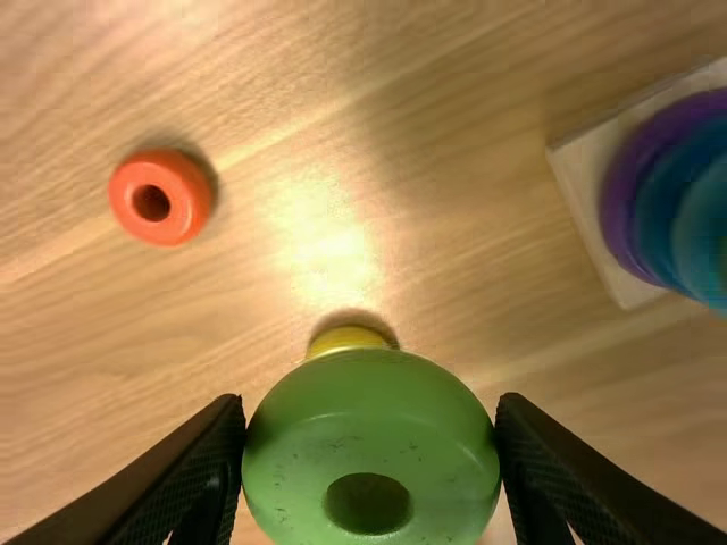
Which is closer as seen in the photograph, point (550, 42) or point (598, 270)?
point (550, 42)

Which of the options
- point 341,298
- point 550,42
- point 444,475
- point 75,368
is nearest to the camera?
point 444,475

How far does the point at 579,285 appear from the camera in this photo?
0.722 feet

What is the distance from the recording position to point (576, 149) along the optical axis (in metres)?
0.176

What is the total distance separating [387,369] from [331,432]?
15 millimetres

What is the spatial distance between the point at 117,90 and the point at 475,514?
208 millimetres

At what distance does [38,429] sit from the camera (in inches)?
11.00

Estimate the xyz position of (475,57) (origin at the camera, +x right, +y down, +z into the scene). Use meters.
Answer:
(0.044, -0.087, 0.179)

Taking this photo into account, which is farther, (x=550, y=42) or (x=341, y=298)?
(x=341, y=298)

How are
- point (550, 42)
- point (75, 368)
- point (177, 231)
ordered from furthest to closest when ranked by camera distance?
point (75, 368) > point (177, 231) > point (550, 42)

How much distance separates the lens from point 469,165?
19.8 centimetres

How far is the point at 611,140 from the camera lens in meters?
0.173

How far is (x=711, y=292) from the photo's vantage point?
13.4 centimetres

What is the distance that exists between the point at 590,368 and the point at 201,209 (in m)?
0.215

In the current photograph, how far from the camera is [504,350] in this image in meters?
0.238

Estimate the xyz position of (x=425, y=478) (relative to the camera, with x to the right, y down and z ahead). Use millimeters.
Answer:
(11, 38, 81)

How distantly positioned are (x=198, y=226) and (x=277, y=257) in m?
0.040

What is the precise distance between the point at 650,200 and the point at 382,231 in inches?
4.30

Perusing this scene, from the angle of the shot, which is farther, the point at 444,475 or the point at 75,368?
the point at 75,368

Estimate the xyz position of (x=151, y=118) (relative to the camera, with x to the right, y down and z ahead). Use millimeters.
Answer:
(-95, -67, 195)

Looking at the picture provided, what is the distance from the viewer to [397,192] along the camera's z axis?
204 millimetres

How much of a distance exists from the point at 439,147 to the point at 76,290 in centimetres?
20.1

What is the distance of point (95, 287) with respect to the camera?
233 mm
